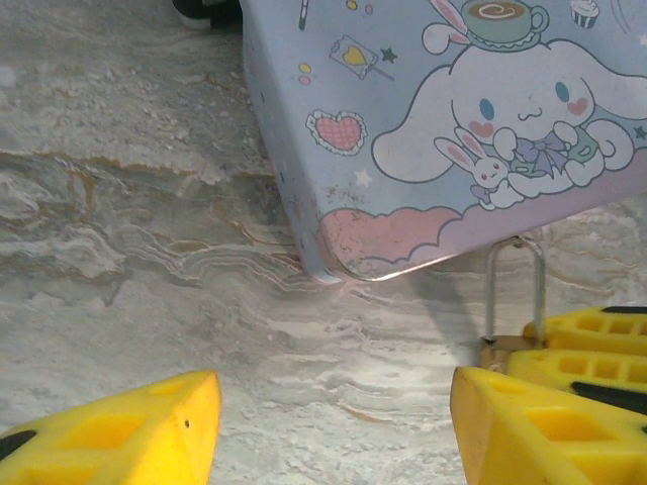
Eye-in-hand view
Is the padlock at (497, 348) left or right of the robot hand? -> right
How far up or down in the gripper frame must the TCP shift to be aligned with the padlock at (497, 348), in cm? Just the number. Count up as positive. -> -5.8
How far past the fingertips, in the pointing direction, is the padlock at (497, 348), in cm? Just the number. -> 8.5
